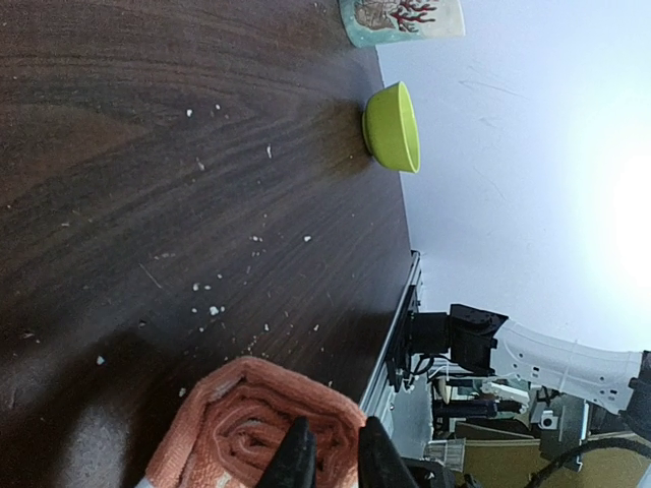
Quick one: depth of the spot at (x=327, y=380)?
255 millimeters

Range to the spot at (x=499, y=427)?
2400 millimeters

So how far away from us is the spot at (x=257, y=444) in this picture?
106 millimeters

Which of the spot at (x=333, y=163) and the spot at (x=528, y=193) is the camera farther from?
The spot at (x=528, y=193)

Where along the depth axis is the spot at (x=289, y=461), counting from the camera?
67 millimeters

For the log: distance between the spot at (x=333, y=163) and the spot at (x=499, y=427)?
2961 millimeters

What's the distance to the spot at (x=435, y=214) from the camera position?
629 millimeters

